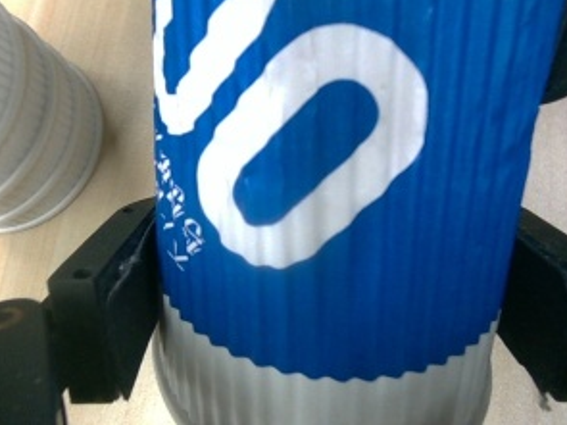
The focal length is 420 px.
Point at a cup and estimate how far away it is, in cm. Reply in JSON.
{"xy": [352, 74], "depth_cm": 4.0}
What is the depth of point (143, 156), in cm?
16.4
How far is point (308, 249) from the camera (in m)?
0.047
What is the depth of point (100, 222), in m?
0.159
